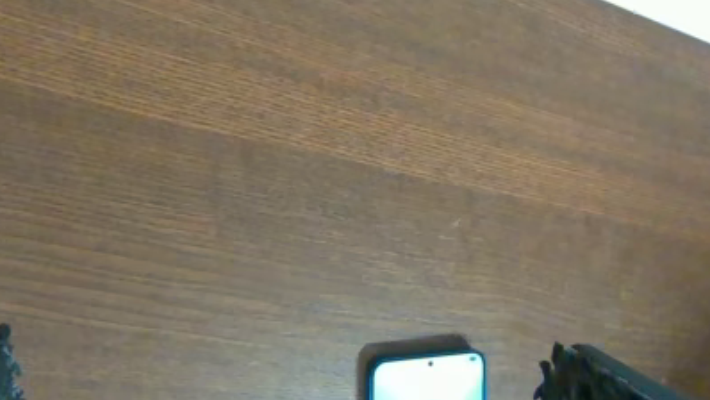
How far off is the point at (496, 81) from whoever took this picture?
About 37.1 cm
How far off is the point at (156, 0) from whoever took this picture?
About 27.5 cm
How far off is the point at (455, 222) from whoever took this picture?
About 35.9 cm
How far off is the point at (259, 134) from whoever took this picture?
About 30.1 cm
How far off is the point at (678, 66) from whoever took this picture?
About 44.5 cm
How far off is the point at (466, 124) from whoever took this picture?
About 36.1 cm
